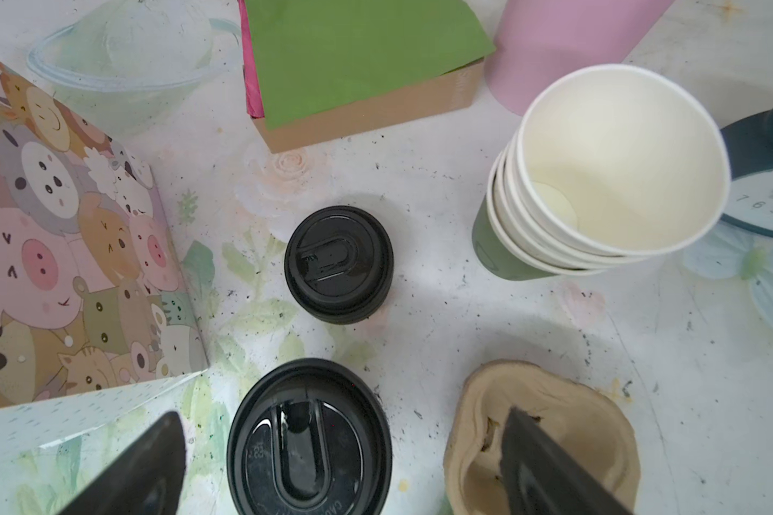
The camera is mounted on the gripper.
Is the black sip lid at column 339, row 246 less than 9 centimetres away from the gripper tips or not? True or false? false
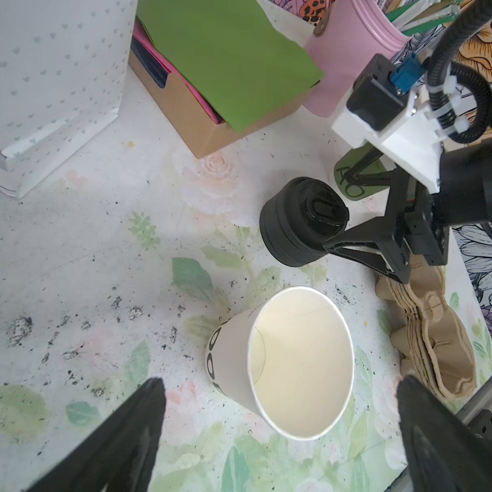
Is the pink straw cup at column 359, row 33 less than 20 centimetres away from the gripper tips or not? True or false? false
